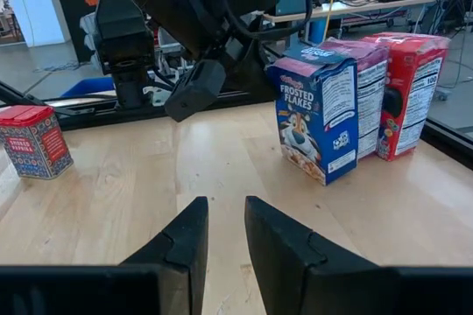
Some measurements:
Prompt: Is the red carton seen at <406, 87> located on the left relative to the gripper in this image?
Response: no

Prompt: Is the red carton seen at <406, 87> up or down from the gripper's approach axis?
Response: up

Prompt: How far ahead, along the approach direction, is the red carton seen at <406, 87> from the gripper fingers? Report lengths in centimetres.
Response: 17.6 cm

